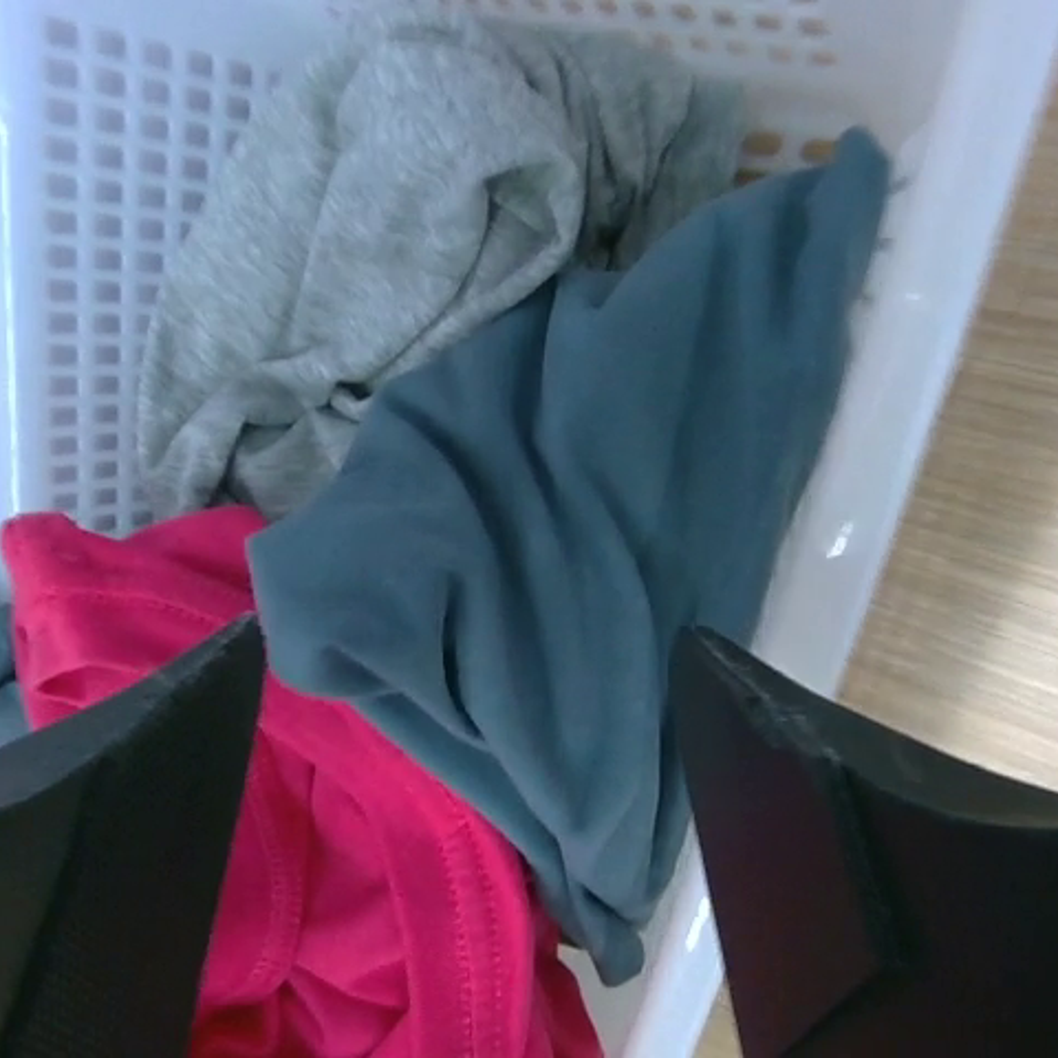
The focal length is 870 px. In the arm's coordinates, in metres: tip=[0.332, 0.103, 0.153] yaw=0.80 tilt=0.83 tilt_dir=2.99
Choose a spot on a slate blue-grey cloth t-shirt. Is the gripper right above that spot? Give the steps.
Slate blue-grey cloth t-shirt: pixel (558, 508)
Spot straight below the gripper: (593, 574)
Error right in the image ~ -0.008 m
Error up in the image ~ 0.014 m
Image right, in the arm's axes = (cos(yaw), sin(yaw)) = (cos(0.80), sin(0.80)) = (0.697, 0.717)
Image up, in the arm's axes = (-sin(yaw), cos(yaw)) = (-0.717, 0.697)
Move = error right * image right + error up * image up = -0.008 * (0.697, 0.717) + 0.014 * (-0.717, 0.697) = (-0.016, 0.004) m
New position = tip + move = (0.332, 0.103) + (-0.016, 0.004) = (0.316, 0.107) m
Distance to move = sqrt((-0.016)**2 + 0.004**2) = 0.016 m
Lined up (within 0.02 m)? 0.016 < 0.02, so yes
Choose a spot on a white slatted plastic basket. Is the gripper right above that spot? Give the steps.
White slatted plastic basket: pixel (73, 243)
Spot straight below the gripper: (593, 574)
Error right in the image ~ -0.185 m
Error up in the image ~ 0.078 m
Image right, in the arm's axes = (cos(yaw), sin(yaw)) = (cos(0.80), sin(0.80)) = (0.697, 0.717)
Image up, in the arm's axes = (-sin(yaw), cos(yaw)) = (-0.717, 0.697)
Move = error right * image right + error up * image up = -0.185 * (0.697, 0.717) + 0.078 * (-0.717, 0.697) = (-0.185, -0.078) m
New position = tip + move = (0.332, 0.103) + (-0.185, -0.078) = (0.147, 0.025) m
Distance to move = sqrt((-0.185)**2 + (-0.078)**2) = 0.201 m
Lined up (within 0.02 m)? 0.201 >= 0.02, so no
